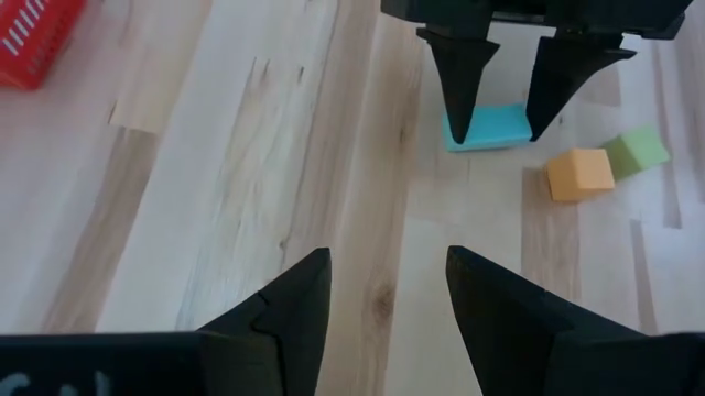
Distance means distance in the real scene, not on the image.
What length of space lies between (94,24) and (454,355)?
350 millimetres

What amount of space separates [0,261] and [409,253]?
251 millimetres

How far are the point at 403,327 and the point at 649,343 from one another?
0.658 feet

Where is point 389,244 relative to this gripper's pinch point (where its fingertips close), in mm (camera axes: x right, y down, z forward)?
(13, 10, 136)

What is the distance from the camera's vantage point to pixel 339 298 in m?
0.231

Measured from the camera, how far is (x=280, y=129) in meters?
0.259

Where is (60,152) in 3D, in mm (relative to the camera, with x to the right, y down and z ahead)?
(-197, -33, 234)

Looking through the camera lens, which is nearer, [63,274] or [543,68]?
[63,274]

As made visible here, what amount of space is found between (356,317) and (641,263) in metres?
0.219

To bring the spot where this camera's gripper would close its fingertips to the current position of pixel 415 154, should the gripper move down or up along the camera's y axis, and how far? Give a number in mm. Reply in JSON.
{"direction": "up", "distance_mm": 54}

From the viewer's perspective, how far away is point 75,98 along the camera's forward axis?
24.6 centimetres

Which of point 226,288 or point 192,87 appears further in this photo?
point 192,87

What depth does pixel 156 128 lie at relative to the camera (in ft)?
0.812

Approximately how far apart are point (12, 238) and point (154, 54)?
0.153 metres

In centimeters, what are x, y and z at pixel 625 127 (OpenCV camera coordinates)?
(22.9, -6.4, 30.0)

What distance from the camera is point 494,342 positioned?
3.03 inches

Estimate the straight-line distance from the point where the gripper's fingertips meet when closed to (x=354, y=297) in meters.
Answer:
0.130

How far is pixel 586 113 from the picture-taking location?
29.9 cm

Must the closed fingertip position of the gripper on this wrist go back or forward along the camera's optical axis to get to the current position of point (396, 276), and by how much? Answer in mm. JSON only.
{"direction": "forward", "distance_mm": 130}

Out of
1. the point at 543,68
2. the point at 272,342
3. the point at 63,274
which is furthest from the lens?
the point at 543,68

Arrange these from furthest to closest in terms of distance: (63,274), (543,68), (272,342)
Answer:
(543,68) > (63,274) > (272,342)

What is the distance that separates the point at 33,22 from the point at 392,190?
255mm

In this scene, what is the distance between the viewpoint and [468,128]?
264mm

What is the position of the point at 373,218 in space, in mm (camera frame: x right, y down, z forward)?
(13, 12, 249)

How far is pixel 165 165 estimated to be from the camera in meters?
0.241

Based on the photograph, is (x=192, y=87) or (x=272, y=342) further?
(x=192, y=87)

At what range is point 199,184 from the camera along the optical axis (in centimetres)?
24.0
